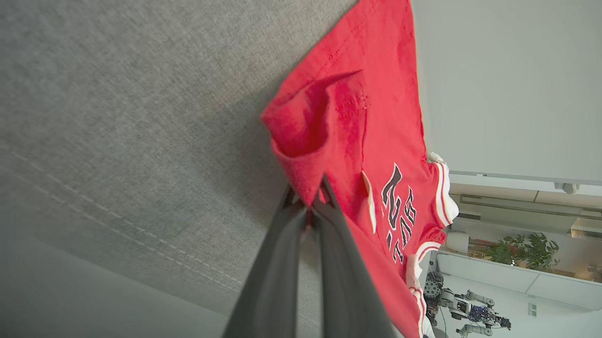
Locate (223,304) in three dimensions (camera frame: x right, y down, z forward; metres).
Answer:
(-0.052, 0.095, 0.153)

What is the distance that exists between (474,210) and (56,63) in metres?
3.951

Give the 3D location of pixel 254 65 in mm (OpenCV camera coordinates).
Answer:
(-23, -49, 115)

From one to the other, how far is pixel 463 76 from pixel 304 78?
2.469 ft

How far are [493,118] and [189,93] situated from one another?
0.911 meters

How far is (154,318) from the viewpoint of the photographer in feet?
0.420

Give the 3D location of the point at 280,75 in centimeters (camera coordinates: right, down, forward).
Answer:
(-1.1, -4.8, 12.6)

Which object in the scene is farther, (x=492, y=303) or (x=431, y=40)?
(x=492, y=303)

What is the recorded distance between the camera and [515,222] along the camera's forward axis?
2.870 m

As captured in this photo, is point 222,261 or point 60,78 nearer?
point 60,78

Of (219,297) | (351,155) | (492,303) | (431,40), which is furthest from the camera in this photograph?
(492,303)

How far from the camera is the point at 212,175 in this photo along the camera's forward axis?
0.117 metres

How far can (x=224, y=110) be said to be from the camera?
110mm

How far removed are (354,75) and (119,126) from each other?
0.468 ft

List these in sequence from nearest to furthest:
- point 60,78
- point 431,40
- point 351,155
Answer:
1. point 60,78
2. point 351,155
3. point 431,40

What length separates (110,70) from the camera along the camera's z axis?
3.21 inches

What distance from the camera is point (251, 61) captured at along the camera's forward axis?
0.113 metres

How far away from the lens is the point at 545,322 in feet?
6.925

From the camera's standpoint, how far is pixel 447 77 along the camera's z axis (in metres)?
0.698

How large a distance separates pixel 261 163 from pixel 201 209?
4.0cm

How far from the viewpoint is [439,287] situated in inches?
92.37

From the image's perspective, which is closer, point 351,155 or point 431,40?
point 351,155

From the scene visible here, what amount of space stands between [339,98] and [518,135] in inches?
34.19
